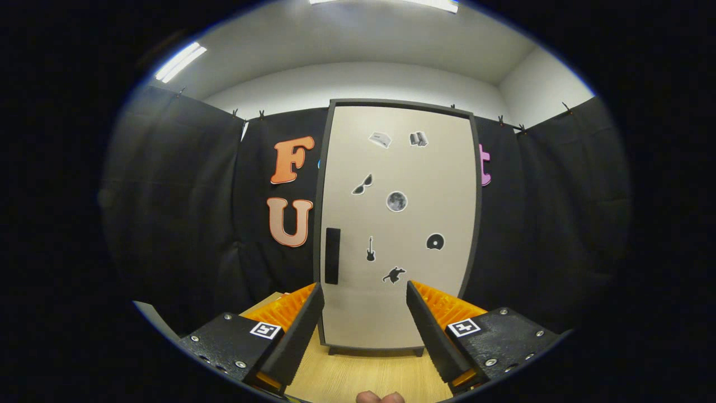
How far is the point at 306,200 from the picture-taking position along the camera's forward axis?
897 millimetres

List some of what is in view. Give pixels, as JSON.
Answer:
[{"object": "cabinet door", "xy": [408, 168]}, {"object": "tall pale beige shoe cabinet", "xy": [398, 224]}, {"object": "black upright handle", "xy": [332, 256]}, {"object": "light wooden tabletop", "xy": [363, 375]}, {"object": "black disc", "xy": [435, 242]}, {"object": "little guitar", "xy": [370, 250]}]

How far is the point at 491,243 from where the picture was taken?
2.891 ft

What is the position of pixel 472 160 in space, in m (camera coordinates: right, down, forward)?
(0.254, -0.129, 0.357)

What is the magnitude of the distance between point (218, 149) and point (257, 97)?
72.7 centimetres

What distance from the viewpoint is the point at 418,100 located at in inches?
41.10

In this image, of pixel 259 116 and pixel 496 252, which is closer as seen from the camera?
pixel 496 252

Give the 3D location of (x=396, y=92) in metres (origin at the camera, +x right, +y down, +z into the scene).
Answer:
(0.244, -0.972, 1.065)

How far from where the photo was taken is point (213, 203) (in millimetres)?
811

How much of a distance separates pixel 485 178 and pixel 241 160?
1533 mm

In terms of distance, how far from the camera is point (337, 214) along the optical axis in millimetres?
397

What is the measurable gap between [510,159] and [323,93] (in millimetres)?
1402

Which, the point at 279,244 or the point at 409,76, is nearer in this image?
the point at 279,244

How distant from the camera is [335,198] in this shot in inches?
15.67

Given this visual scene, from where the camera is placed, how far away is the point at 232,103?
44.42 inches

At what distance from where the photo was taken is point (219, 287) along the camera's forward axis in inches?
29.02

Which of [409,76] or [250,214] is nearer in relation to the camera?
[250,214]

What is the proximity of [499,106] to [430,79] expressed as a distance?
65.0 cm
